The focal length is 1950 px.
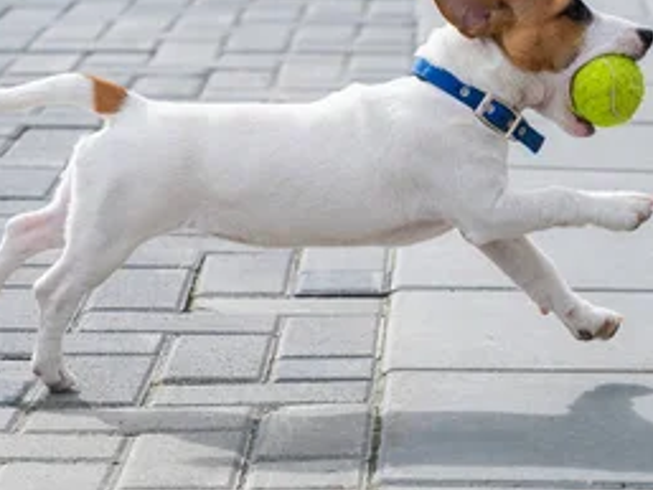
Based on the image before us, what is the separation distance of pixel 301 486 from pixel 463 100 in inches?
38.0

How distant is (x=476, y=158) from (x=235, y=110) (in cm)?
58

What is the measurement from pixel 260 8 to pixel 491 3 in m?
4.44

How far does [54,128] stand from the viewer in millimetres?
6936

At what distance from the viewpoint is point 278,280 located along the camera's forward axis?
549 cm

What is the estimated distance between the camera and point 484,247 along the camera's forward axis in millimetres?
4611

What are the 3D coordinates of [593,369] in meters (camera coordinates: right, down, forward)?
(0.65, 0.30, 4.78)

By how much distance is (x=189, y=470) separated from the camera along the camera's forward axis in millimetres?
4247

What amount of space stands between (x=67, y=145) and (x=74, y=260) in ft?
7.50

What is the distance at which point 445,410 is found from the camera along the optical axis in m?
4.57

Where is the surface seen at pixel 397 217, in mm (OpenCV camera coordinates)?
(165, -65, 4535)

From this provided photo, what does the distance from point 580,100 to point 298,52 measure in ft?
11.6

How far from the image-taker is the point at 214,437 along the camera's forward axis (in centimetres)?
443

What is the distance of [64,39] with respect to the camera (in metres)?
8.20

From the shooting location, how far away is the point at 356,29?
831 centimetres

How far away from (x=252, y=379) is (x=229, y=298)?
588 millimetres

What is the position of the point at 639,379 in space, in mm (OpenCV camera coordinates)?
(753, 324, 4706)

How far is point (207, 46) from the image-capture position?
8.03 m
